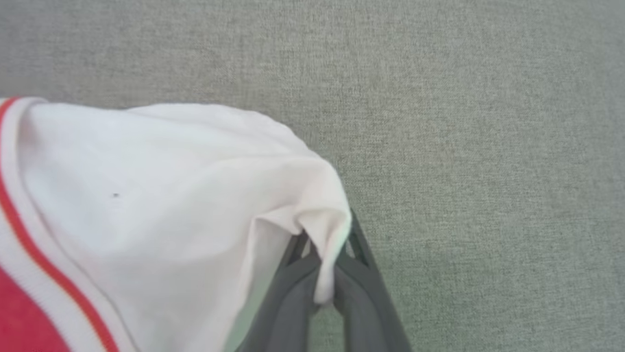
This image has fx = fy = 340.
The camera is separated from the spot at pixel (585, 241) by 7 in.
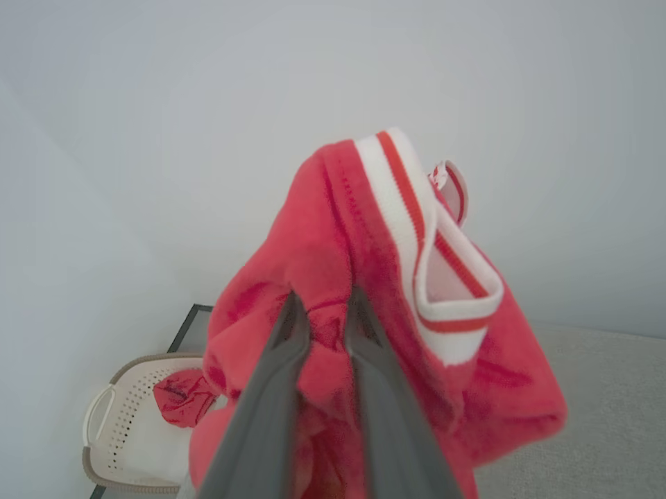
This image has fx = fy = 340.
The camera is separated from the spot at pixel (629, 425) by 12 in.
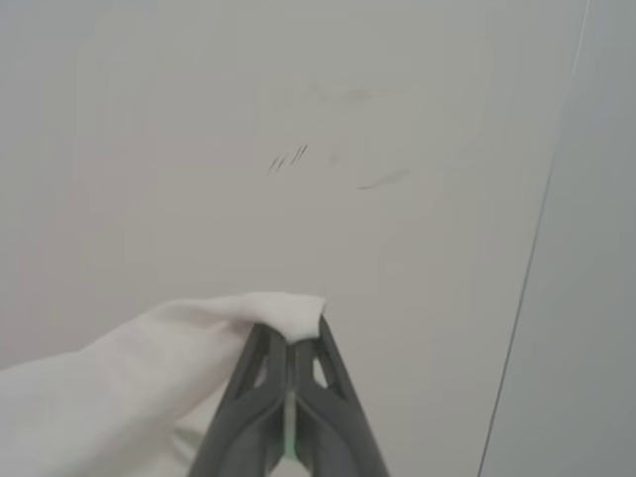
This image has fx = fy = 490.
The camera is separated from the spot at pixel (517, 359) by 19 in.
